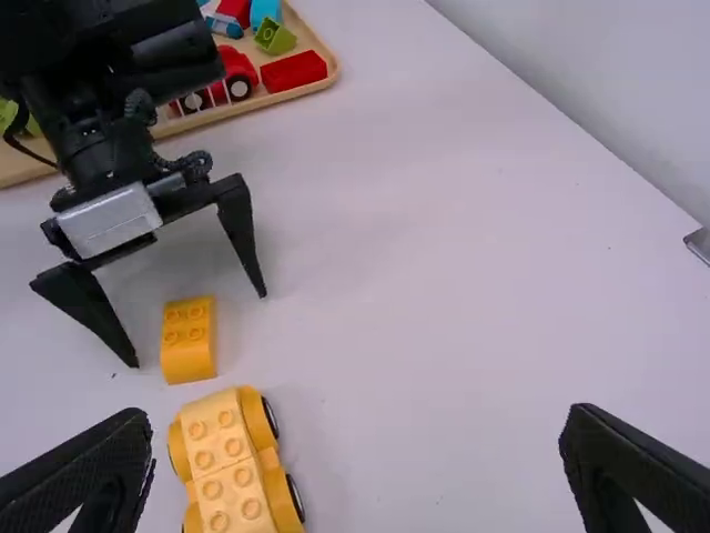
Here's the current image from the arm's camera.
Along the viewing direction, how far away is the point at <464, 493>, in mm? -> About 254 millimetres.
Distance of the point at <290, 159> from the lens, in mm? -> About 413 millimetres.
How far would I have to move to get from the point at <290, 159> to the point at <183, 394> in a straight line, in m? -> About 0.232 metres.
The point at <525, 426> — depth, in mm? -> About 274 millimetres.
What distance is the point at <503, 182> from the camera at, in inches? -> About 15.5 inches.
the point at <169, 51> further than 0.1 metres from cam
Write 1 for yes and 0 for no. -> 1
